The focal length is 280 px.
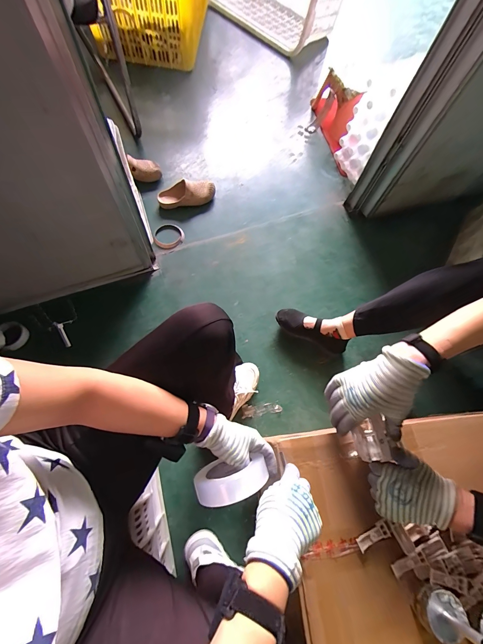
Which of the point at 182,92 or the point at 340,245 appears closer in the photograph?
the point at 340,245

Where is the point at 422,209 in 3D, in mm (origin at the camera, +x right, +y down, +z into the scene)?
(822, -514, 1268)

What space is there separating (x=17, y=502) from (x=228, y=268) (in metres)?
0.902

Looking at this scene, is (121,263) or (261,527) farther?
(121,263)

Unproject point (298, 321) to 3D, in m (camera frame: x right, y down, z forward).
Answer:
(0.187, -0.002, 0.922)

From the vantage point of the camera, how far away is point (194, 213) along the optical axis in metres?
1.139

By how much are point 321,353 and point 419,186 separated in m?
0.749

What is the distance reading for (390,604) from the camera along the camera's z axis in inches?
17.85

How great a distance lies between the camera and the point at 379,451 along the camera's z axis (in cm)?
46.7

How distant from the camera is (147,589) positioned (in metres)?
0.421

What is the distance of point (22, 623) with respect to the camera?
228 millimetres

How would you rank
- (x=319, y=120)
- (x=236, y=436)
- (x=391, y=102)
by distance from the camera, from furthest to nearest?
(x=319, y=120) → (x=391, y=102) → (x=236, y=436)

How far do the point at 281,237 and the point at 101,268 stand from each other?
0.672m

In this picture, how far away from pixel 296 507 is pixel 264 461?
0.112 m

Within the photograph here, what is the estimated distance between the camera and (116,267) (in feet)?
3.155

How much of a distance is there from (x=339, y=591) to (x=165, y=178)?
1.417 meters

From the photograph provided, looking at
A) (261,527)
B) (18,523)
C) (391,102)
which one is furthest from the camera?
(391,102)

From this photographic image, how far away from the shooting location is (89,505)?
1.282ft

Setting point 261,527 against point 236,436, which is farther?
point 236,436

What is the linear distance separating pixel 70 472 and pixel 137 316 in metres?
0.655

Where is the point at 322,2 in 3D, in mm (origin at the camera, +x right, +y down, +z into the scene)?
(380, -1504, 1312)

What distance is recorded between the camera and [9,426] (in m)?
0.276

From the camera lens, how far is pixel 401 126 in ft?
2.775
